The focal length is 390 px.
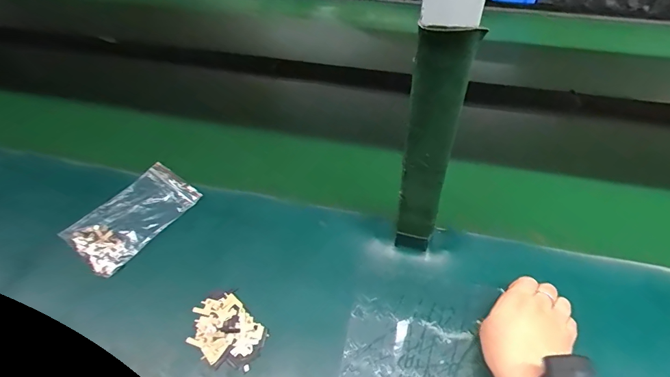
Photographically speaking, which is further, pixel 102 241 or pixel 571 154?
pixel 571 154

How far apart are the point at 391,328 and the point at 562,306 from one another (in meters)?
0.18

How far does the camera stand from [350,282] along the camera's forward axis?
1.490 ft

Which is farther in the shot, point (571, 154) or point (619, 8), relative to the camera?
point (619, 8)

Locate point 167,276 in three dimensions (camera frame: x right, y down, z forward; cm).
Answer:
(-18.5, 9.7, 44.9)

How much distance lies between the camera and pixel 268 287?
0.45 metres

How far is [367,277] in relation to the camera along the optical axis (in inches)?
18.00

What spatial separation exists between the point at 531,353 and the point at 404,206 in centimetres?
17.6

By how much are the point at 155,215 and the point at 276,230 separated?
14.6 centimetres

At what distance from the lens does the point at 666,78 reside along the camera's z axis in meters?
0.75

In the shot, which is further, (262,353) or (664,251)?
(664,251)

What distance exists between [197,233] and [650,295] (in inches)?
20.17

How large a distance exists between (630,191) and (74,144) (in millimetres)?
856

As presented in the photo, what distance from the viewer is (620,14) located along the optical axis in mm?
810

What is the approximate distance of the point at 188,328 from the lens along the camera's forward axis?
41.8 cm

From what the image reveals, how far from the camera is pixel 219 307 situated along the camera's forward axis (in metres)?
0.43

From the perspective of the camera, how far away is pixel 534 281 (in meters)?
0.41

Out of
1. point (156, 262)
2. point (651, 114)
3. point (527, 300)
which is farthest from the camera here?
point (651, 114)

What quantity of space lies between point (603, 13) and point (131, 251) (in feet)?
3.27

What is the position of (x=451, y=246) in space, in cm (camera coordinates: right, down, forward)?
(14.3, 7.1, 47.5)

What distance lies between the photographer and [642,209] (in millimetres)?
566

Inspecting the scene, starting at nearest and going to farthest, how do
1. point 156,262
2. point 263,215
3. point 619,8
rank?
1. point 156,262
2. point 263,215
3. point 619,8

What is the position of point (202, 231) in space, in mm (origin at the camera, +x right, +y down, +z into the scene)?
(-160, 52, 486)
